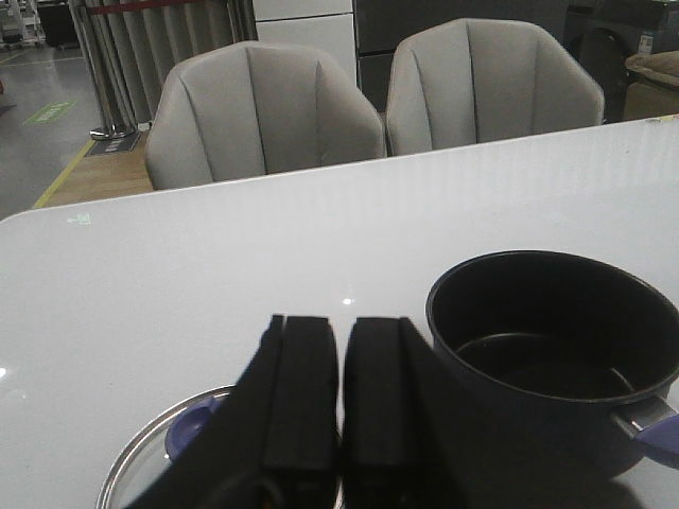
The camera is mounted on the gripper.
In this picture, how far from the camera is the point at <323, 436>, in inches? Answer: 2.9 inches
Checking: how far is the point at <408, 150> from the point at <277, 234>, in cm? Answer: 51.9 centimeters
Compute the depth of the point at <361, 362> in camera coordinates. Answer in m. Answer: 0.095 meters
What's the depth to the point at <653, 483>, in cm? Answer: 33.7 centimeters
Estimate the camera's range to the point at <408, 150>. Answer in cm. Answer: 112.5 centimeters
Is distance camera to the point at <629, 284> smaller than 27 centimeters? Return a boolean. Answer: false
